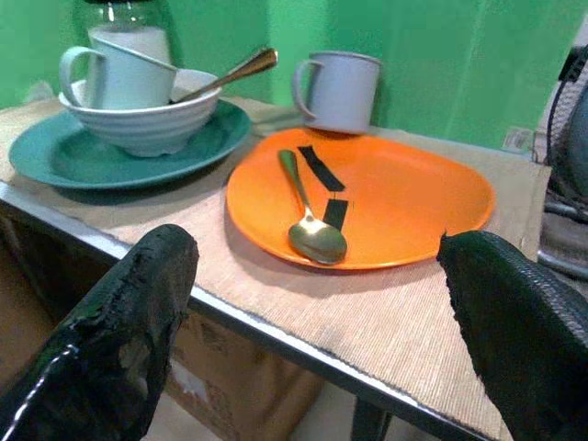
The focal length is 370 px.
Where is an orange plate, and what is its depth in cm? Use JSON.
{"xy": [405, 197], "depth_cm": 31.6}
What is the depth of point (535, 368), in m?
0.065
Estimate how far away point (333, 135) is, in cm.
40.4
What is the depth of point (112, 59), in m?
0.321
